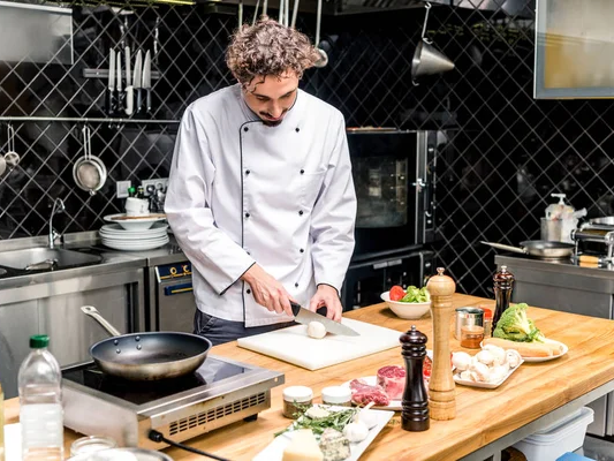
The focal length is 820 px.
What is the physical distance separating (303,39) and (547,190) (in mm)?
2573

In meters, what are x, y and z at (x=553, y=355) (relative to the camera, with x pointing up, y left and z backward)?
(-0.33, -0.65, -2.18)

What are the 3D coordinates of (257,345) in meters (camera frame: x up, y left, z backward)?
(-0.31, 0.13, -2.23)

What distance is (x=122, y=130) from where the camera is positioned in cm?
425

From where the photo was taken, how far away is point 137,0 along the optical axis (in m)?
4.09

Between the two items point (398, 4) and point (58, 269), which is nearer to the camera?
point (58, 269)

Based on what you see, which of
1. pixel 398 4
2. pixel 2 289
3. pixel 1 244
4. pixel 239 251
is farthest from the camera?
pixel 398 4

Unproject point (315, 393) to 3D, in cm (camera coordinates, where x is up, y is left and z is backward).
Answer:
(-38, -2, -190)

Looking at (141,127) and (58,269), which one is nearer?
(58,269)

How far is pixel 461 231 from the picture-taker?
5.04 meters

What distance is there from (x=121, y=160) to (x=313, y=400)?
2.71 metres

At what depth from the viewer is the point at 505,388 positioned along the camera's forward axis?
6.42 ft

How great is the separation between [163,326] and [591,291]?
203cm

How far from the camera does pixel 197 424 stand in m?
1.61

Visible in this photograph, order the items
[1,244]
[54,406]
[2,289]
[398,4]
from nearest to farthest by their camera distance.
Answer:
[54,406] < [2,289] < [1,244] < [398,4]

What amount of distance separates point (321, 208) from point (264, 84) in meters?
0.56

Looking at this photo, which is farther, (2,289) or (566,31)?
(566,31)

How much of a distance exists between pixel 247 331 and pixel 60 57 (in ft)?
6.69

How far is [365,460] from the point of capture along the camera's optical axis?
1543 millimetres

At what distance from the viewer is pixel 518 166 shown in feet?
15.4

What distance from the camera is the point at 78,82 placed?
408cm

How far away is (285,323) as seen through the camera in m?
2.70

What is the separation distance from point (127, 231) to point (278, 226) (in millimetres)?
1512
